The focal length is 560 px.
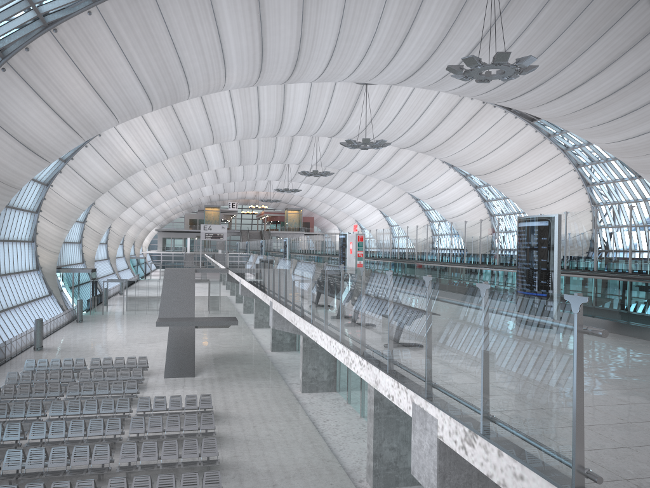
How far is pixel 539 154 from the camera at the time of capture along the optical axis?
166ft

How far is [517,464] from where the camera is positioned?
11.5 feet

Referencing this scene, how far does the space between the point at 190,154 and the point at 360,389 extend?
151 feet

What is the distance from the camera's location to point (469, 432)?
4111 millimetres

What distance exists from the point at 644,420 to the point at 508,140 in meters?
48.9

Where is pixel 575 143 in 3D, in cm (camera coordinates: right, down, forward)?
(2116, -850, 4757)

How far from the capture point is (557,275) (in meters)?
8.84

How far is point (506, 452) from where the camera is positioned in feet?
11.7

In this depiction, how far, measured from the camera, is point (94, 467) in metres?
15.8

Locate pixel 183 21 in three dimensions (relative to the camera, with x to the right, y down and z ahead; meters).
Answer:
(-6.41, -10.07, 25.55)

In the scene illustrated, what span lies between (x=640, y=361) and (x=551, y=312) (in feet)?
14.6

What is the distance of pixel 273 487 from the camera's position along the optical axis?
14.7 meters

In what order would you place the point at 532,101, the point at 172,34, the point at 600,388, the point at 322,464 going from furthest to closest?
the point at 532,101
the point at 172,34
the point at 322,464
the point at 600,388

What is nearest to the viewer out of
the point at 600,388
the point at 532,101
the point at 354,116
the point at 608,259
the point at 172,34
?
the point at 600,388

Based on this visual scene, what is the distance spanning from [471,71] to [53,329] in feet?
109

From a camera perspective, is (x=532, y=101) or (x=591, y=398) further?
(x=532, y=101)

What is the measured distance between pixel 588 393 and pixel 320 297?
4.55m

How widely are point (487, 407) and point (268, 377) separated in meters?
24.2

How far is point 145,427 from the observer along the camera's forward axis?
18.2 metres

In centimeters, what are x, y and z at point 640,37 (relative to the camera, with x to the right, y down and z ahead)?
(1678, -1097, 2998)

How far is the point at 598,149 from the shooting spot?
4678 cm

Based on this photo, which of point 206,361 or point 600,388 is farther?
point 206,361
